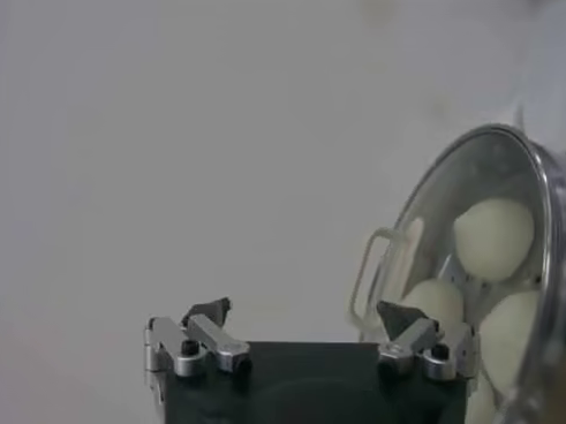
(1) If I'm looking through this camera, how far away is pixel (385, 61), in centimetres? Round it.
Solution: ~71 centimetres
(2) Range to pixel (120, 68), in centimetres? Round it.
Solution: ~68 centimetres
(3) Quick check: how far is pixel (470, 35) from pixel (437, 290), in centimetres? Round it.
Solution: ~56 centimetres
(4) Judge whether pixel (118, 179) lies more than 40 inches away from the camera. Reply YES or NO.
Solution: NO
